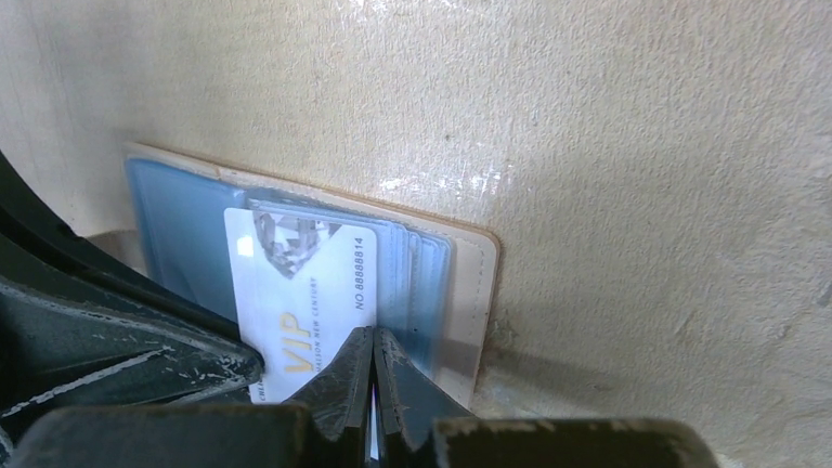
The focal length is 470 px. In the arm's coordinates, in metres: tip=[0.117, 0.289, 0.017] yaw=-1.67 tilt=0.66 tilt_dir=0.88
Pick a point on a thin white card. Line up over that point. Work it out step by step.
Thin white card: pixel (300, 259)
Going straight down, the gripper lands at: (395, 326)
Gap right in the image ≈ -0.026 m
Gap up in the image ≈ 0.023 m
Image right, in the arm's axes = (cos(yaw), sin(yaw)) = (cos(-1.67), sin(-1.67)) = (-0.099, -0.995)
Image up, in the arm's axes = (-sin(yaw), cos(yaw)) = (0.995, -0.099)
Move = gap right × image right + gap up × image up = -0.026 × (-0.099, -0.995) + 0.023 × (0.995, -0.099) = (0.025, 0.024) m
Target = tip + move = (0.117, 0.289) + (0.025, 0.024) = (0.142, 0.313) m
Distance to move = √(0.025² + 0.024²) = 0.035 m
Lined up before moving (within 0.02 m)? 0.035 ≥ 0.02, so no
